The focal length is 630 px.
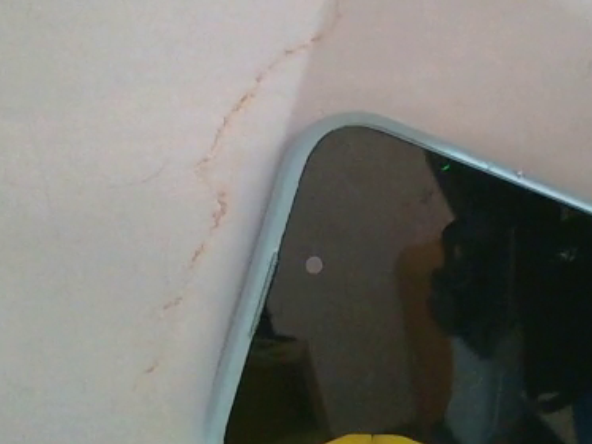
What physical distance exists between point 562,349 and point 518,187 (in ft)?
0.119

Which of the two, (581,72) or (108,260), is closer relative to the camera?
(108,260)

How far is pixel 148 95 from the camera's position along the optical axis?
11.5 centimetres

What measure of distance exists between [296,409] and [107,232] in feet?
0.151

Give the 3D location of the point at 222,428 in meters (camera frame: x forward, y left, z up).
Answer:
(0.112, 0.013, -0.037)

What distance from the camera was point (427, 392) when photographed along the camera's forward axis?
0.392 feet

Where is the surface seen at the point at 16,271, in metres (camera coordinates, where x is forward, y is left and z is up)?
(0.108, 0.046, -0.008)

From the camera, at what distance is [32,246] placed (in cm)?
10.9

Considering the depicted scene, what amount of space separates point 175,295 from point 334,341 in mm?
30

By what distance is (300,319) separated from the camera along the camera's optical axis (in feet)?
0.375

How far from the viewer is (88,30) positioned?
0.113 metres

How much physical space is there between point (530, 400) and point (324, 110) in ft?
0.242

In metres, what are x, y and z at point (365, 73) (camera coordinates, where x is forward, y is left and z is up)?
(0.127, -0.014, 0.030)

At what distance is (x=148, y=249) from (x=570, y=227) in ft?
0.284

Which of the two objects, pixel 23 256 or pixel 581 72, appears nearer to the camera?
pixel 23 256

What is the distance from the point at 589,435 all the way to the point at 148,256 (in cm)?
10.0

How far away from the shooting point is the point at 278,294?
11.4 centimetres

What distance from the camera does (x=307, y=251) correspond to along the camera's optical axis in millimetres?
115

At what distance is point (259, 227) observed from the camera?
12.0 cm

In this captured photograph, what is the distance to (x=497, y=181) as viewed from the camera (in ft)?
0.410
